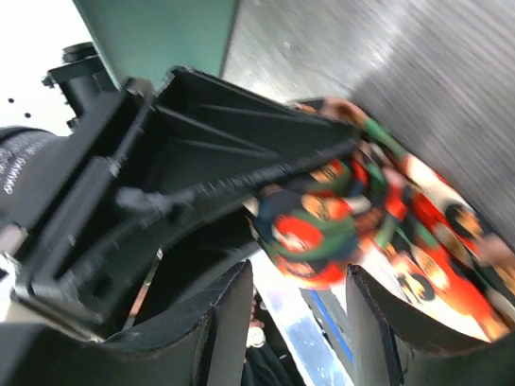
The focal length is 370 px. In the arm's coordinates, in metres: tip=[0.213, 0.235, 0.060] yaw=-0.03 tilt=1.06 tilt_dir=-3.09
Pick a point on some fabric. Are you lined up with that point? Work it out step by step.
Fabric: at (376, 198)
Going straight down, the gripper lands at: (297, 270)
Gap right in the image ≈ -0.002 m
Gap up in the image ≈ 0.023 m
Image right, in the arm's axes = (cos(yaw), sin(yaw)) = (cos(-0.03), sin(-0.03)) = (1.000, -0.030)
Image up, in the arm's axes = (-sin(yaw), cos(yaw)) = (0.030, 1.000)
Move = gap right · image right + gap up · image up = -0.002 · (1.000, -0.030) + 0.023 · (0.030, 1.000) = (-0.001, 0.023) m
Goal = tip + move = (0.213, 0.235) + (-0.001, 0.023) = (0.212, 0.258) m
Distance to move = √((-0.001)² + 0.023²) = 0.023 m
Lined up (within 0.02 m)? 0.023 ≥ 0.02, so no
